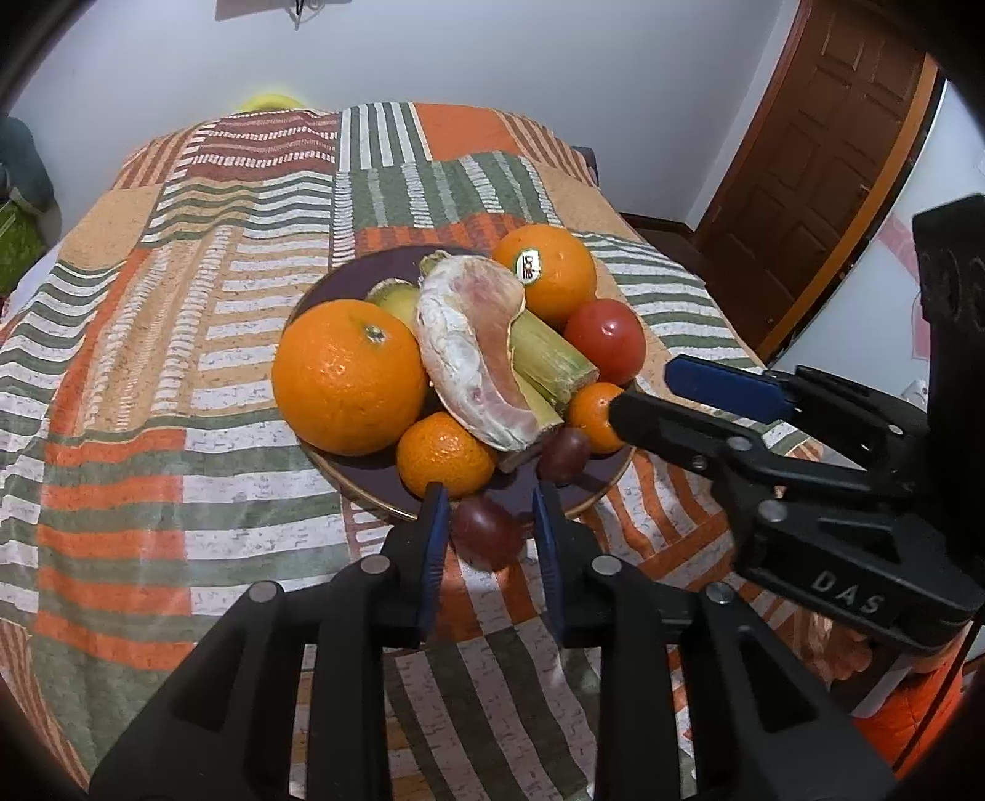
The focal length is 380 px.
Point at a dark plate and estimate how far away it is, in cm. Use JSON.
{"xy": [370, 487], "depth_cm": 13.1}
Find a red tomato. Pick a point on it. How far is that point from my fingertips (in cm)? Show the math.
Where the fingertips would meet: at (493, 496), depth ≈ 13.1 cm
Red tomato: at (607, 342), depth ≈ 18.5 cm
Ahead = object depth - fingertip depth = 18.5 - 13.1 = 5.4 cm
Right of the fingertips ≈ 5.7 cm
Down from the fingertips ≈ -6.2 cm
Total distance = √(ahead² + right² + down²) = √(5.4² + 5.7² + (-6.2)²) = 10.0 cm
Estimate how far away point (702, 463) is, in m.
0.094
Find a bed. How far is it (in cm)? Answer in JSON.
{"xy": [185, 345], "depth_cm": 15.6}
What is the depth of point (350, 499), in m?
0.146
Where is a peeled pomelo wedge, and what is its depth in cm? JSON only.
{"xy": [478, 364], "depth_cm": 13.0}
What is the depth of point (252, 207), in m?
0.252
